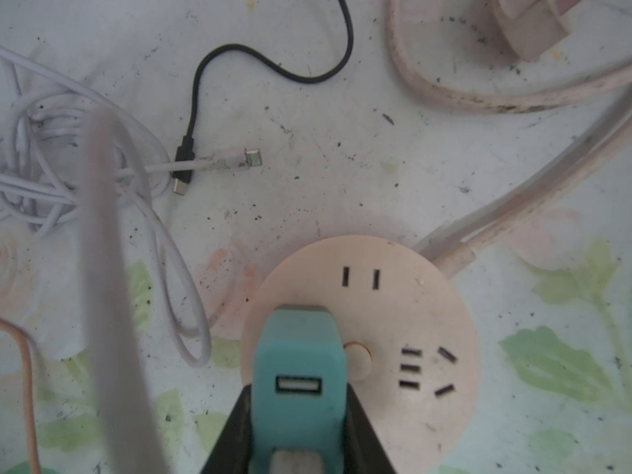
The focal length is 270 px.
How distant is the round pink socket at (401, 297) from the gripper fingertips in centimetres? 5.6
Measure the sideways offset of the teal plug at (297, 348) from the jaws. In centimetres, please. right 0.1
In this picture, how far from the camera is the teal plug at (297, 348) in centimetres? 7.4
To get the teal plug at (297, 348) straight ahead of the gripper, up or down in its camera view? up
